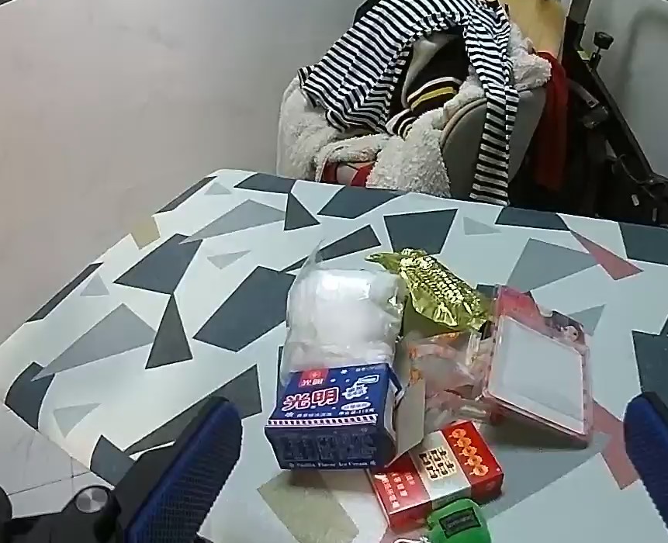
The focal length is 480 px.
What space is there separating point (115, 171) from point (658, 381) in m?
1.307

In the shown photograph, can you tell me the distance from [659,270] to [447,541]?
17.95 inches

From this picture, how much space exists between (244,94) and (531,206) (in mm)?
825

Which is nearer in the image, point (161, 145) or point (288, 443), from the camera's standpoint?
point (288, 443)

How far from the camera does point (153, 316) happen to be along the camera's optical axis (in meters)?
0.546

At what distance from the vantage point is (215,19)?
111.1cm

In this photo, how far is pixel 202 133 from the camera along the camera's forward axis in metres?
1.257

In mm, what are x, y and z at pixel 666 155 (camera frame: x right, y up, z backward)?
(973, 355, -1137)

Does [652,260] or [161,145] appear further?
[161,145]

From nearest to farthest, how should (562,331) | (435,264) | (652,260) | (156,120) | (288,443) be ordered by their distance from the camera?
(288,443) < (562,331) < (435,264) < (652,260) < (156,120)

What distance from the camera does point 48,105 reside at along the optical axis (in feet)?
3.437

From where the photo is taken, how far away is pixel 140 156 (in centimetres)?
122.4

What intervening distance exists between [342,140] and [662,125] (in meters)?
0.951

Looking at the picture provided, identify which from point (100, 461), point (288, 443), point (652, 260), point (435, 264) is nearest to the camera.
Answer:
point (288, 443)

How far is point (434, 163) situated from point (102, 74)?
35.20 inches

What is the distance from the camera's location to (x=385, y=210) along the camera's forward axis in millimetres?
716

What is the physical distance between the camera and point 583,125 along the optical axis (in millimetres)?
1095

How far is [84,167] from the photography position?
1.173 metres

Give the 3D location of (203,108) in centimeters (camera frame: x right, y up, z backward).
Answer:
(-37.1, 43.6, -122.3)

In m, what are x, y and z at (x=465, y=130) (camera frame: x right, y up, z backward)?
(0.234, 0.260, -0.825)

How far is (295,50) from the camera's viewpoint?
4.036 ft

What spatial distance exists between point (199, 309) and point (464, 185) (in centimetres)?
56.3
